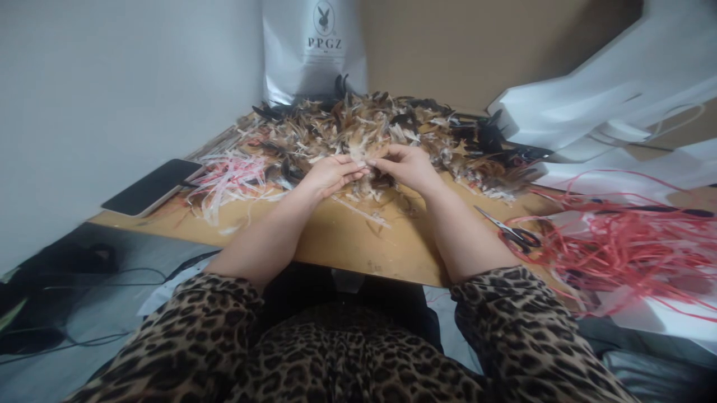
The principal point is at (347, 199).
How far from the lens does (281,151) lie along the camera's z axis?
0.405 meters

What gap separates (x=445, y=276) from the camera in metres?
0.288

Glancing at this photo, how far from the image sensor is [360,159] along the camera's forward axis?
299 mm

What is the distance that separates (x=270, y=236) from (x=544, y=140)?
0.792 metres

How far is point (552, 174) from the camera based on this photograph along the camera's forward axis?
40.2 centimetres

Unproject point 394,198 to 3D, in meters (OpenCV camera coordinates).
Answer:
(0.100, -0.004, 0.380)

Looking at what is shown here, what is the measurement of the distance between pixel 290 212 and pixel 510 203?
46.8 cm

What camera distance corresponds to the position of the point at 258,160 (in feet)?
1.285

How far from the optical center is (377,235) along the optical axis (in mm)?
319

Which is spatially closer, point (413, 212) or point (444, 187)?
point (444, 187)

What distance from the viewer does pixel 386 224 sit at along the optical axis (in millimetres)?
336

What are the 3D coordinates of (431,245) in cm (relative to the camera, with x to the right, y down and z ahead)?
(15.0, 10.9, 31.7)

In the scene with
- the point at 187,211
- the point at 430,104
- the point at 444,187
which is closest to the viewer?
the point at 444,187

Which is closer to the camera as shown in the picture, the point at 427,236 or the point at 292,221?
the point at 292,221

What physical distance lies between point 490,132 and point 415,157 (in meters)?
0.507

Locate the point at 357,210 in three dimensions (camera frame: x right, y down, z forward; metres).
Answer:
(0.020, 0.027, 0.350)

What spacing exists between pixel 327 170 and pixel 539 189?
1.602 ft

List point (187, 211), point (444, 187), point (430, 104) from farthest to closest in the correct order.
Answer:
point (430, 104) → point (187, 211) → point (444, 187)

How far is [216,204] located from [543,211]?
0.705m

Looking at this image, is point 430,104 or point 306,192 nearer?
point 306,192

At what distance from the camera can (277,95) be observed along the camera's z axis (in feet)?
1.616

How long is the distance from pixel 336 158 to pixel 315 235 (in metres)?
0.181

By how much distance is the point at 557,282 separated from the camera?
296 mm
